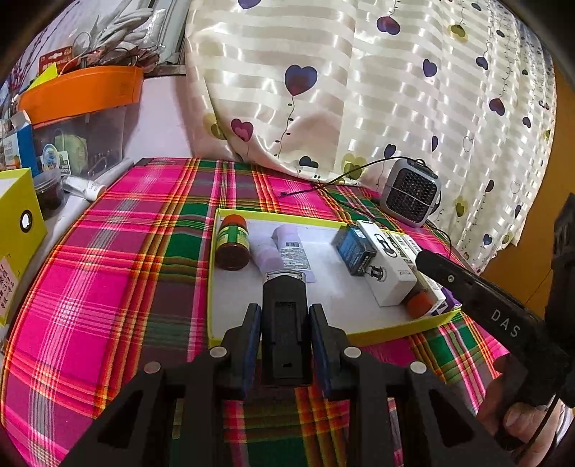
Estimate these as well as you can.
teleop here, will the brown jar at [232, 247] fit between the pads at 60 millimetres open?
yes

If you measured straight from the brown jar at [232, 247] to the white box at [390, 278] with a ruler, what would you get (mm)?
around 154 millimetres

